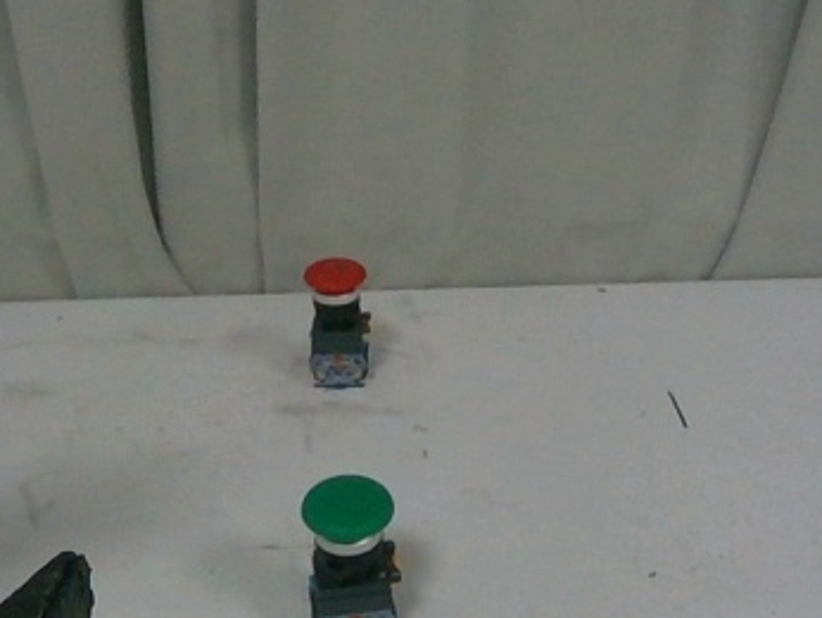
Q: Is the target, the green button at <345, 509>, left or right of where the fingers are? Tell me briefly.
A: My answer: left.
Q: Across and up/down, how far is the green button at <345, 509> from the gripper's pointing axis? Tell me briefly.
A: It's 0.7 in left and 7.3 in down.
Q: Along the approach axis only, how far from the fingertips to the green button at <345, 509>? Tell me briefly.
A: Around 9.1 in forward.
